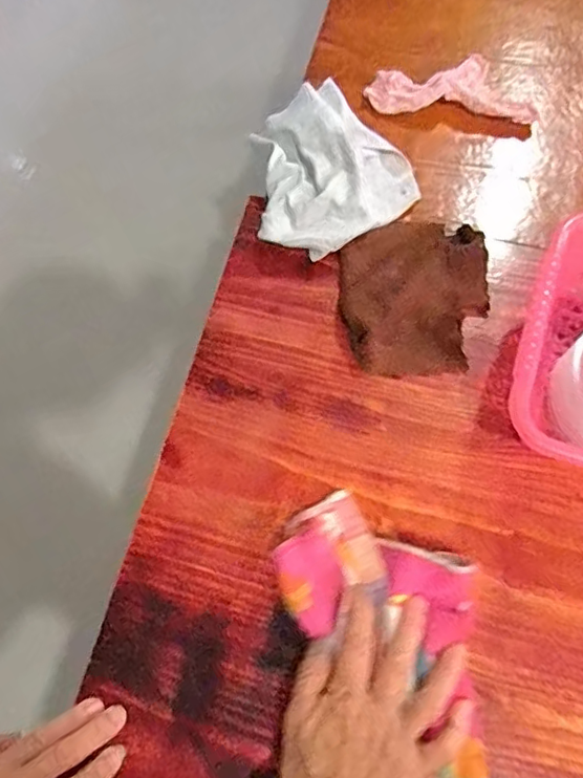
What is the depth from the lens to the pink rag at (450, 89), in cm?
62.5
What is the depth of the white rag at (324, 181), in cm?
57.7
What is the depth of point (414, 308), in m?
0.507
